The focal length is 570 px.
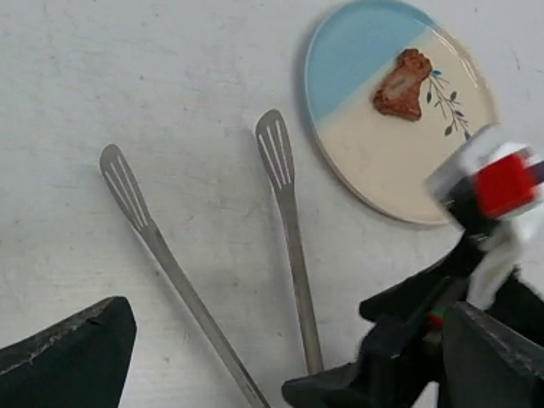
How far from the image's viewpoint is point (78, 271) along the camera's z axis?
35.1 centimetres

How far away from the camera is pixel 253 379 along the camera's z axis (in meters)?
0.38

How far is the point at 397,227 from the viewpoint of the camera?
1.523ft

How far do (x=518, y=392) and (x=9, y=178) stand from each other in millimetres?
331

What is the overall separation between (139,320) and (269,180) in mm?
140

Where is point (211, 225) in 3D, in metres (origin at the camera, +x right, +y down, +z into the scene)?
(-0.041, 0.015, 0.396)

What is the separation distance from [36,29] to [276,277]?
8.99 inches

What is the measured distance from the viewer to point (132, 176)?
38.3 cm

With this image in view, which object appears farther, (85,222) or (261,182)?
(261,182)

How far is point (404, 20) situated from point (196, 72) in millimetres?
214

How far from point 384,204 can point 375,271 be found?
0.183 feet

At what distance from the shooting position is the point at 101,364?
0.427ft

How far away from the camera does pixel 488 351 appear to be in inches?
4.22

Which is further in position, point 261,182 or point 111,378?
point 261,182

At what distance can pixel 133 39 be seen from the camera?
0.41 metres

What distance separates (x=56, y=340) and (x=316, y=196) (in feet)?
1.11

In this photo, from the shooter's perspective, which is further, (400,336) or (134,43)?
(134,43)

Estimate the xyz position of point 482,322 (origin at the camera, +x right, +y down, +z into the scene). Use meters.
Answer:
(0.046, 0.026, 0.119)

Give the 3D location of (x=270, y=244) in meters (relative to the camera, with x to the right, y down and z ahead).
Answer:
(-0.001, 0.030, 0.411)

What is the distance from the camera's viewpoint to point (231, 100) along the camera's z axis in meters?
0.43

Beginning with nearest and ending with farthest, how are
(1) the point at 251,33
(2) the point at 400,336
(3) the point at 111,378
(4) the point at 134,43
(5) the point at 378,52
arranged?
(3) the point at 111,378 → (2) the point at 400,336 → (4) the point at 134,43 → (1) the point at 251,33 → (5) the point at 378,52

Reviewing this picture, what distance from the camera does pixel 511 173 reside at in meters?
0.21

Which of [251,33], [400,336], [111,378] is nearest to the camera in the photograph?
[111,378]
